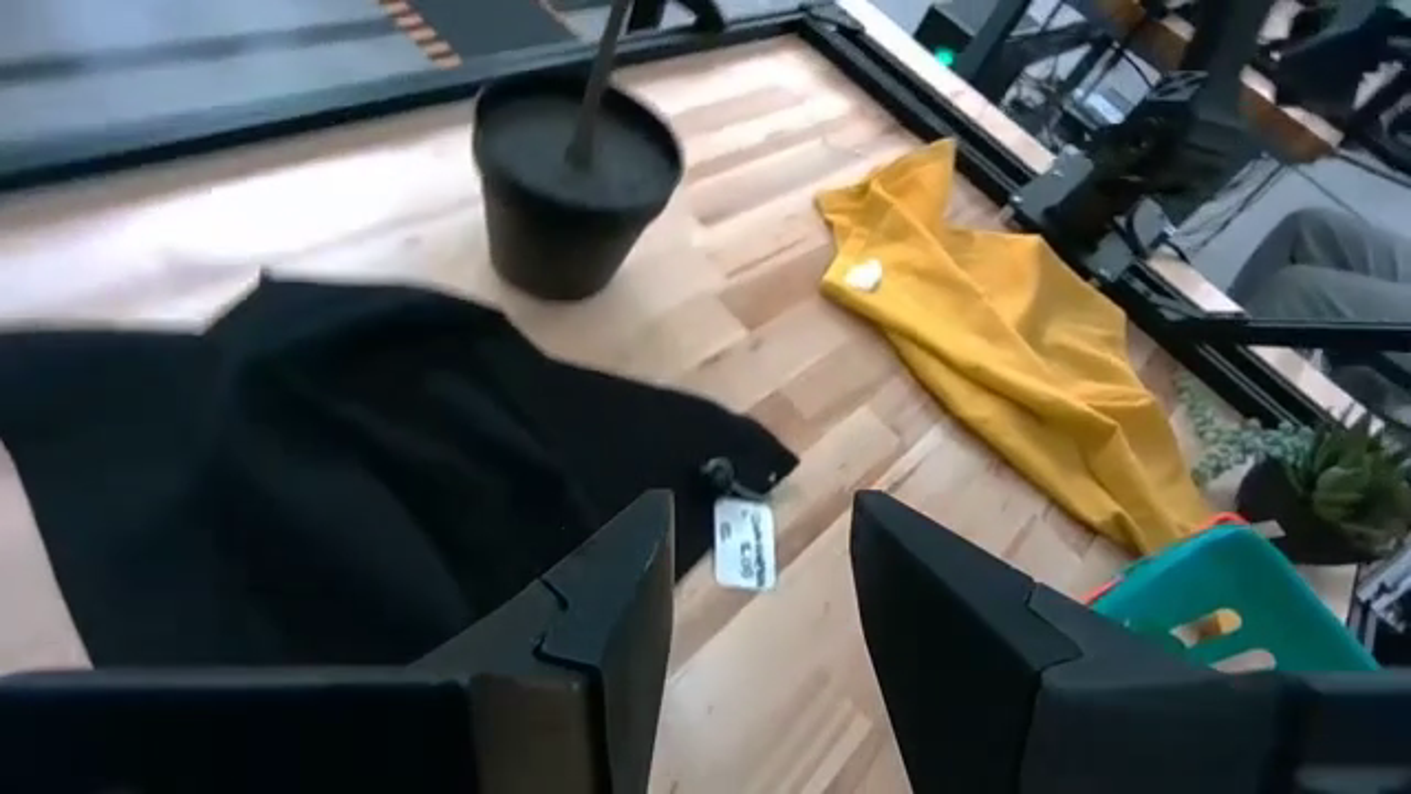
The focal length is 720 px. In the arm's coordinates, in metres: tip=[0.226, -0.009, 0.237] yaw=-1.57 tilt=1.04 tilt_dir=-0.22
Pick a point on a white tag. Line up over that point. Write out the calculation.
White tag: at (746, 572)
Spot straight below the gripper: (528, 792)
Offset right in the image ≈ 0.102 m
Offset up in the image ≈ 0.113 m
Image right, in the arm's axes = (cos(yaw), sin(yaw)) = (cos(-1.57), sin(-1.57)) = (0.001, -1.000)
Image up, in the arm's axes = (-sin(yaw), cos(yaw)) = (1.000, 0.001)
Move = offset right × image right + offset up × image up = 0.102 × (0.001, -1.000) + 0.113 × (1.000, 0.001) = (0.113, -0.102) m
Target = tip + move = (0.226, -0.009) + (0.113, -0.102) = (0.339, -0.111) m
Length of the move = √(0.113² + (-0.102)²) = 0.152 m
Lined up before moving (within 0.02 m)? 0.152 ≥ 0.02, so no
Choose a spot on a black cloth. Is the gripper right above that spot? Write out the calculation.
Black cloth: at (320, 470)
Spot straight below the gripper: (528, 792)
Offset right in the image ≈ -0.112 m
Offset up in the image ≈ 0.112 m
Image right, in the arm's axes = (cos(yaw), sin(yaw)) = (cos(-1.57), sin(-1.57)) = (0.001, -1.000)
Image up, in the arm's axes = (-sin(yaw), cos(yaw)) = (1.000, 0.001)
Move = offset right × image right + offset up × image up = -0.112 × (0.001, -1.000) + 0.112 × (1.000, 0.001) = (0.112, 0.112) m
Target = tip + move = (0.226, -0.009) + (0.112, 0.112) = (0.338, 0.103) m
Length of the move = √(0.112² + 0.112²) = 0.158 m
Lined up (within 0.02 m)? 0.158 ≥ 0.02, so no
